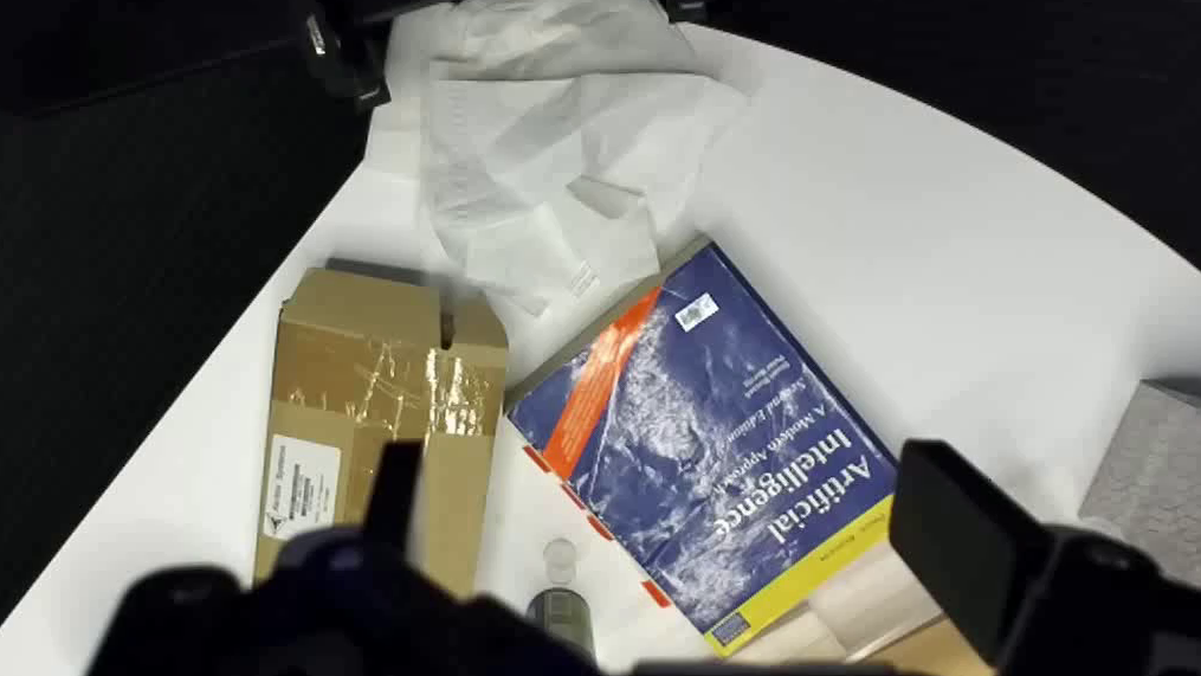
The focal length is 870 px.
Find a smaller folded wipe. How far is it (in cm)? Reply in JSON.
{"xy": [574, 237], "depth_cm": 61.2}
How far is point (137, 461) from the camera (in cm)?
66.2
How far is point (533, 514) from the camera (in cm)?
66.0
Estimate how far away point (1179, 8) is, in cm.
121.6
